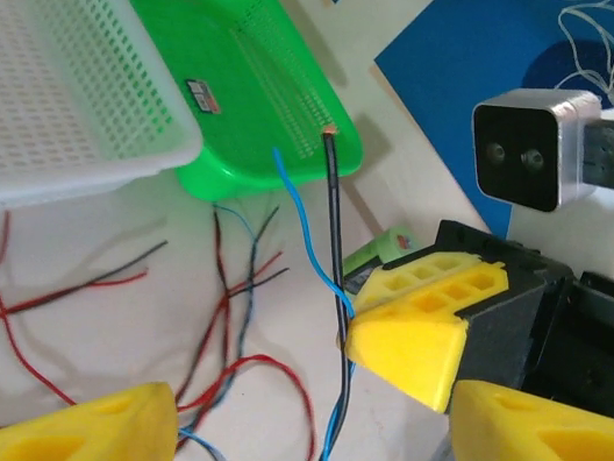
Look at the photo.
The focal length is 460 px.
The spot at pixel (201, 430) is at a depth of 387 mm.
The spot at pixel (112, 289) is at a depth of 399 mm.
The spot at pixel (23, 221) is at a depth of 379 mm.
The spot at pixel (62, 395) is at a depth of 332 mm.
